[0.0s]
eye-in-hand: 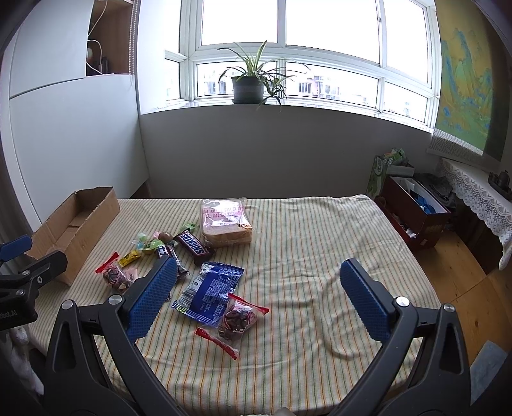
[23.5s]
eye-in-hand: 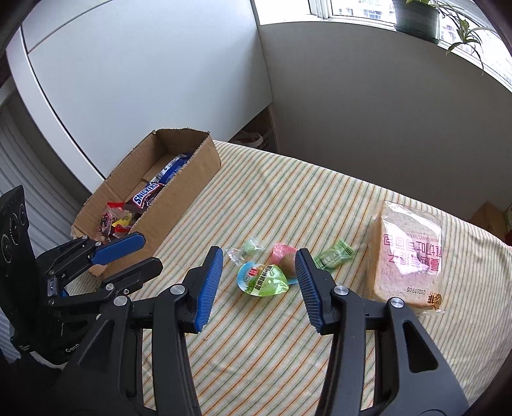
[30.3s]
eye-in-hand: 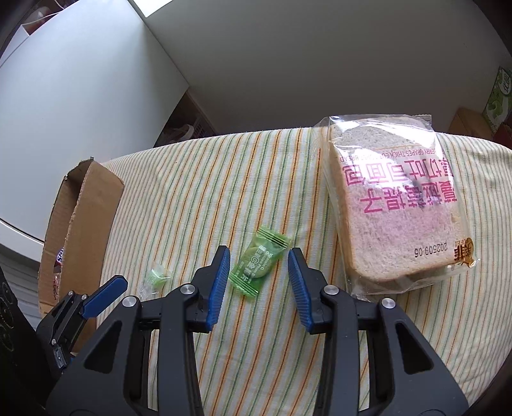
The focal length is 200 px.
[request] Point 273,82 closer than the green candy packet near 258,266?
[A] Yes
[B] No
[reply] B
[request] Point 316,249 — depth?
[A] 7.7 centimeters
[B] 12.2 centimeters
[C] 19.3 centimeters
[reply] B
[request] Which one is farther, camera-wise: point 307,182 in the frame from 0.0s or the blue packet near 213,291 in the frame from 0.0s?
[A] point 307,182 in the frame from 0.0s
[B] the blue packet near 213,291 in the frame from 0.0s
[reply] A
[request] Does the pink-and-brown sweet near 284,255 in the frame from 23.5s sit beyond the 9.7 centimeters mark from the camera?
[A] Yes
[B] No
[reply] A
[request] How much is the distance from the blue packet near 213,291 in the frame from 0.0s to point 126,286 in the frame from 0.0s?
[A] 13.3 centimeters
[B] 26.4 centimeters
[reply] A
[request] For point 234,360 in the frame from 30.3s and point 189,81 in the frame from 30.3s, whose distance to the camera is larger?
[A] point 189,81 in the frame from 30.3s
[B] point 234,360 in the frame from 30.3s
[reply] A
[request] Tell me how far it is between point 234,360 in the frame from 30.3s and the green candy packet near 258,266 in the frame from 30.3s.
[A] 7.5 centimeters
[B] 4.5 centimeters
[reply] A
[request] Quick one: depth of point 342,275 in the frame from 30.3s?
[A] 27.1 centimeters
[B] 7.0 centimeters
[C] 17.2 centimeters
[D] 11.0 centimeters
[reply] D
